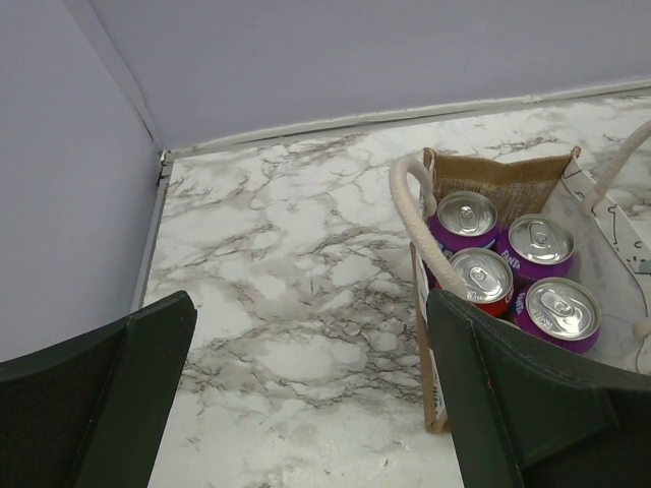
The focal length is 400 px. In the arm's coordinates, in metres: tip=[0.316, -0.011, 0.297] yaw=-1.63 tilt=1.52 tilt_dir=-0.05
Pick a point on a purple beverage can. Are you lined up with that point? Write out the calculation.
Purple beverage can: at (554, 309)
Spot straight below the gripper: (356, 446)
Error right in the image ≈ 0.165 m
Error up in the image ≈ 0.071 m
Image right, in the arm's axes = (cos(yaw), sin(yaw)) = (cos(-1.63), sin(-1.63)) = (-0.059, -0.998)
Image up, in the arm's axes = (-sin(yaw), cos(yaw)) = (0.998, -0.059)
Move = error right * image right + error up * image up = 0.165 * (-0.059, -0.998) + 0.071 * (0.998, -0.059) = (0.061, -0.169) m
Goal = tip + move = (0.316, -0.011) + (0.061, -0.169) = (0.377, -0.180) m
Distance to move = sqrt(0.061^2 + (-0.169)^2) = 0.180 m
Lined up (within 0.02 m)? 0.180 >= 0.02, so no
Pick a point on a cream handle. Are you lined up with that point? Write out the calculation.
Cream handle: at (419, 233)
Spot straight below the gripper: (356, 446)
Error right in the image ≈ 0.051 m
Error up in the image ≈ 0.059 m
Image right, in the arm's axes = (cos(yaw), sin(yaw)) = (cos(-1.63), sin(-1.63)) = (-0.059, -0.998)
Image up, in the arm's axes = (-sin(yaw), cos(yaw)) = (0.998, -0.059)
Move = error right * image right + error up * image up = 0.051 * (-0.059, -0.998) + 0.059 * (0.998, -0.059) = (0.056, -0.054) m
Goal = tip + move = (0.316, -0.011) + (0.056, -0.054) = (0.372, -0.065) m
Distance to move = sqrt(0.056^2 + (-0.054)^2) = 0.078 m
Lined up (within 0.02 m)? 0.078 >= 0.02, so no
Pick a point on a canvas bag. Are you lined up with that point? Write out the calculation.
Canvas bag: at (552, 187)
Spot straight below the gripper: (356, 446)
Error right in the image ≈ 0.202 m
Error up in the image ≈ 0.193 m
Image right, in the arm's axes = (cos(yaw), sin(yaw)) = (cos(-1.63), sin(-1.63)) = (-0.059, -0.998)
Image up, in the arm's axes = (-sin(yaw), cos(yaw)) = (0.998, -0.059)
Move = error right * image right + error up * image up = 0.202 * (-0.059, -0.998) + 0.193 * (0.998, -0.059) = (0.181, -0.213) m
Goal = tip + move = (0.316, -0.011) + (0.181, -0.213) = (0.497, -0.224) m
Distance to move = sqrt(0.181^2 + (-0.213)^2) = 0.280 m
Lined up (within 0.02 m)? 0.280 >= 0.02, so no
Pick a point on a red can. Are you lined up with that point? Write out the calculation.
Red can: at (486, 275)
Spot straight below the gripper: (356, 446)
Error right in the image ≈ 0.121 m
Error up in the image ≈ 0.105 m
Image right, in the arm's axes = (cos(yaw), sin(yaw)) = (cos(-1.63), sin(-1.63)) = (-0.059, -0.998)
Image up, in the arm's axes = (-sin(yaw), cos(yaw)) = (0.998, -0.059)
Move = error right * image right + error up * image up = 0.121 * (-0.059, -0.998) + 0.105 * (0.998, -0.059) = (0.098, -0.127) m
Goal = tip + move = (0.316, -0.011) + (0.098, -0.127) = (0.414, -0.138) m
Distance to move = sqrt(0.098^2 + (-0.127)^2) = 0.160 m
Lined up (within 0.02 m)? 0.160 >= 0.02, so no
